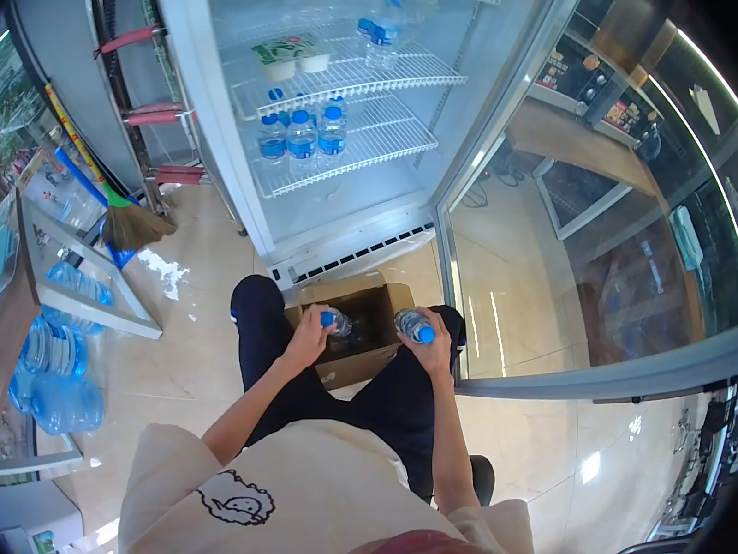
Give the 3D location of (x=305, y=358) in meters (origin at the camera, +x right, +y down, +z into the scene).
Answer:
(-0.122, 0.161, 0.531)

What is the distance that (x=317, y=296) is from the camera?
75.2 cm

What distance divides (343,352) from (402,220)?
53.3 centimetres

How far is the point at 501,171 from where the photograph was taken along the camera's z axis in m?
1.458

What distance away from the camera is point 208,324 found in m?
0.986

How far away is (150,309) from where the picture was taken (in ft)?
3.099

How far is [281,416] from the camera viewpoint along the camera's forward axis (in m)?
0.486

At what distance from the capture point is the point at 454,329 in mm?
651

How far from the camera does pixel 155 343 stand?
0.898 metres

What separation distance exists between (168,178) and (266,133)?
67.4 centimetres

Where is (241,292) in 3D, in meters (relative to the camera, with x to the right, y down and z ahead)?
(-0.307, 0.039, 0.633)

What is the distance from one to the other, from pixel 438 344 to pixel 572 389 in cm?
28.8

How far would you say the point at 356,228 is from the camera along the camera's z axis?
865mm

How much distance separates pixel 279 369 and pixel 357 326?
0.580 m

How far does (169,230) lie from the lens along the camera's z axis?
1.058 metres

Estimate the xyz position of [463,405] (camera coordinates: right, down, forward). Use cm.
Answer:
(38.6, 51.0, 100.5)

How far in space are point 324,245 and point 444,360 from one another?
48.4 cm
